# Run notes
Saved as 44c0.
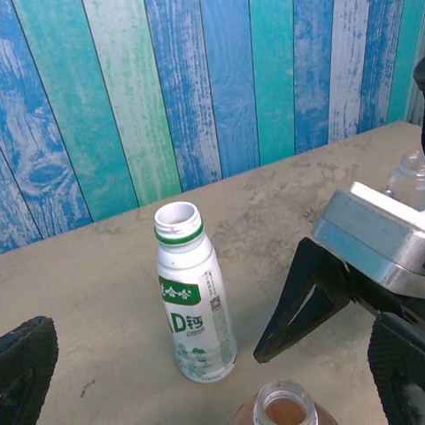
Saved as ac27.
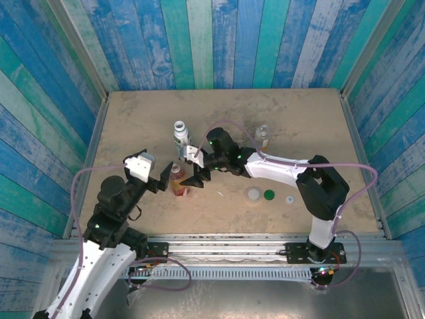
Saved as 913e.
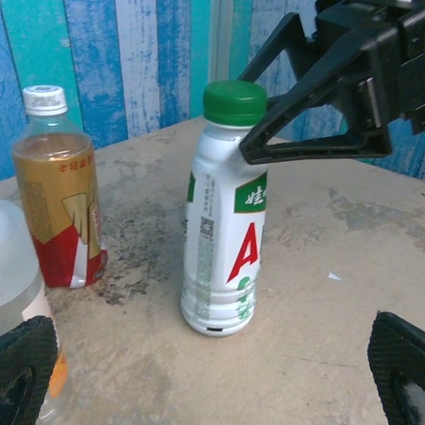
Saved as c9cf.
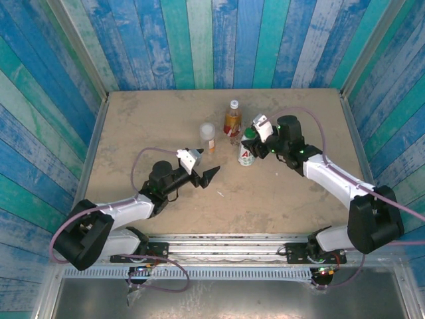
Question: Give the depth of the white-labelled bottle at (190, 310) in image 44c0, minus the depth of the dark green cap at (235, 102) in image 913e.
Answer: 9.6 centimetres

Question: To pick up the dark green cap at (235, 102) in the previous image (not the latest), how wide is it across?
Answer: 3.9 centimetres

